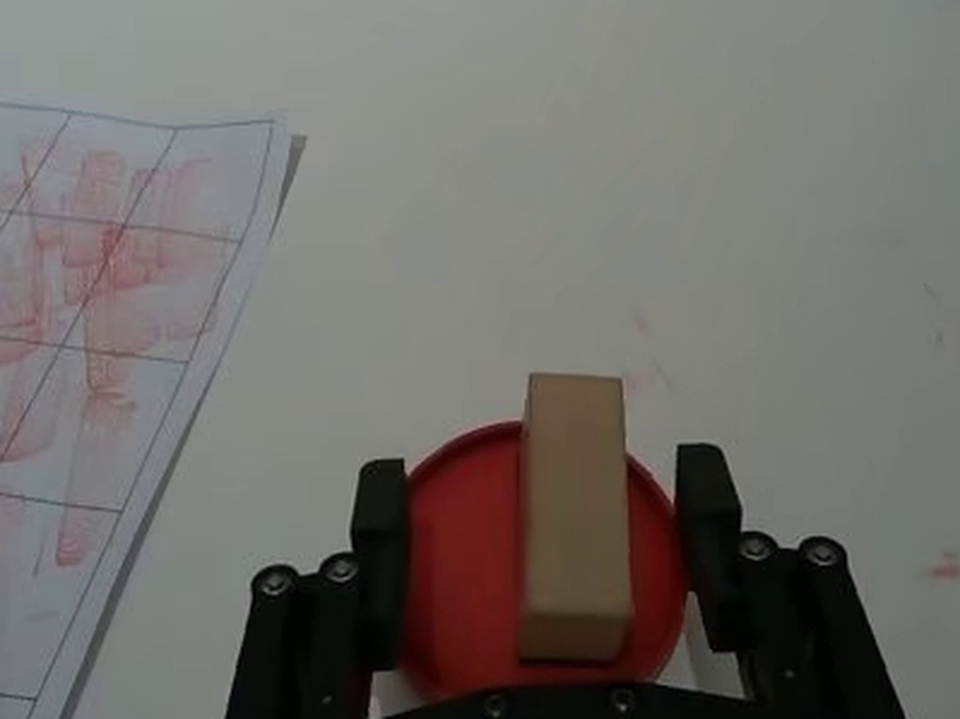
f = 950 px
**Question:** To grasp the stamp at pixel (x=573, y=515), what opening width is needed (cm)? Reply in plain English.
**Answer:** About 1.7 cm, judging by the image.

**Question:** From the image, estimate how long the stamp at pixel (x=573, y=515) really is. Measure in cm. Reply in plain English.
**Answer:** I'd say 4.7 cm.

